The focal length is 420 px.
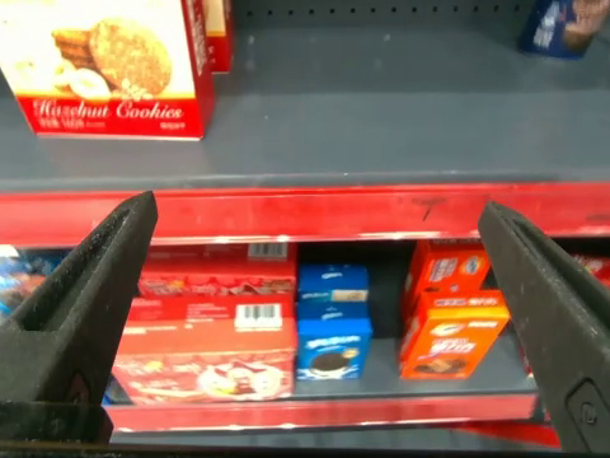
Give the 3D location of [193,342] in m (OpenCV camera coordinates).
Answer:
(-0.139, 0.141, 0.505)

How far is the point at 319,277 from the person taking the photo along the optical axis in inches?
23.36

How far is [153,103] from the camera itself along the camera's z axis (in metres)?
0.326

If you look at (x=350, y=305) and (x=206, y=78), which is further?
(x=350, y=305)

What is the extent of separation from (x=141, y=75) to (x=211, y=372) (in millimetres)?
370

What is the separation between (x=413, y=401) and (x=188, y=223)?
1.509ft

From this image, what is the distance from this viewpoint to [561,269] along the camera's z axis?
0.321ft

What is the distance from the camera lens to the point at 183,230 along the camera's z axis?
0.322m

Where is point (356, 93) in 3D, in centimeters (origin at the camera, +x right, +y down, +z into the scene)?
(4.5, -12.3, 38.4)

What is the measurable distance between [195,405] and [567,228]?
508mm

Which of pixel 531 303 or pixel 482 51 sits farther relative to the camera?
pixel 482 51

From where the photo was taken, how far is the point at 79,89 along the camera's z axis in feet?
1.046

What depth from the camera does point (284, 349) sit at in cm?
50.6

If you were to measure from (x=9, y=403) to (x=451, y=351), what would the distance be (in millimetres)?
594

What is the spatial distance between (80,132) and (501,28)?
45.1cm

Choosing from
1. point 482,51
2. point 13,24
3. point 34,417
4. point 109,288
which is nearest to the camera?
point 34,417

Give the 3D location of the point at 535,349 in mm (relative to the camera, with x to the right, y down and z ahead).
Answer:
(53, 28, 98)

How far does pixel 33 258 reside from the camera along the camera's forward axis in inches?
24.41

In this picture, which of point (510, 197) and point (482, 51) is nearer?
point (510, 197)

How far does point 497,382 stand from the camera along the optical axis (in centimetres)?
62.9

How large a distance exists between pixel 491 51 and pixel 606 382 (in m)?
0.441

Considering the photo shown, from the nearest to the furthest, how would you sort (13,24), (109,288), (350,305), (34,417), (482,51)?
(34,417), (109,288), (13,24), (482,51), (350,305)

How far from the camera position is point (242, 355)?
0.505 metres
